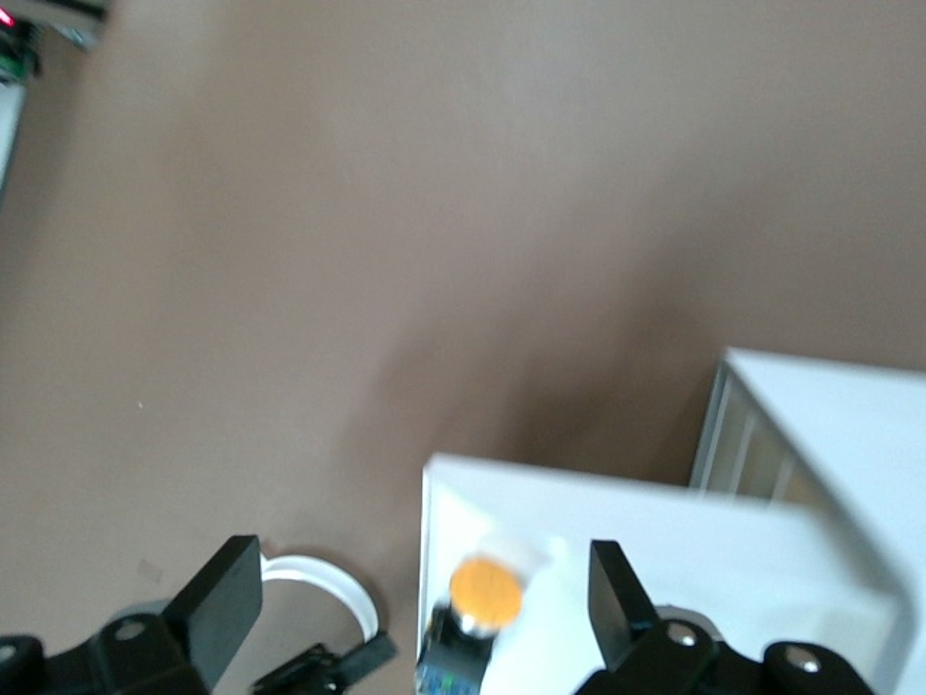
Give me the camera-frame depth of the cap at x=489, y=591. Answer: About 290 mm
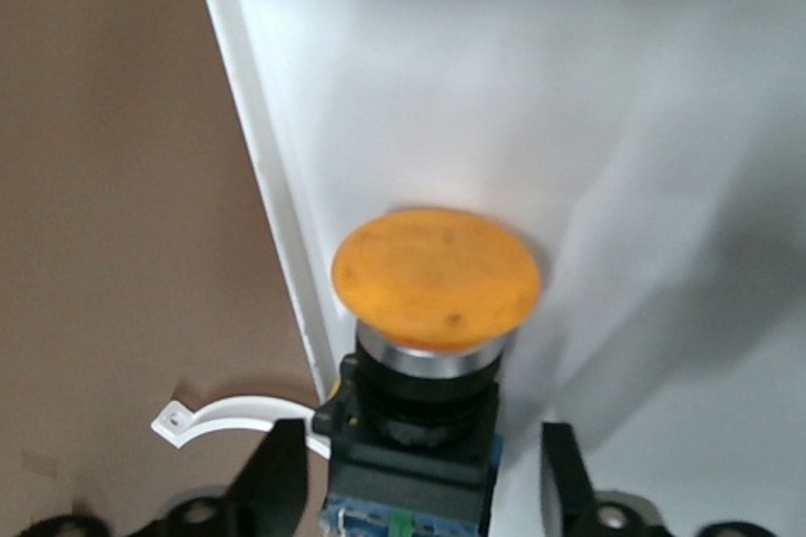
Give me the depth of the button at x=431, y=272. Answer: About 129 mm
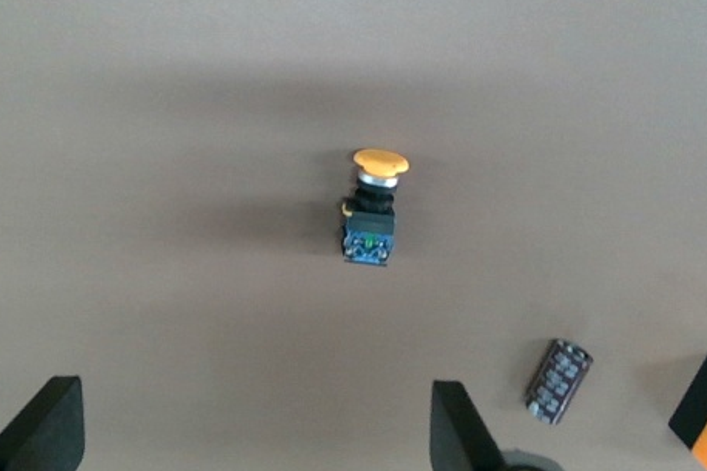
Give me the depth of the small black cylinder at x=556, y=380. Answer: About 470 mm
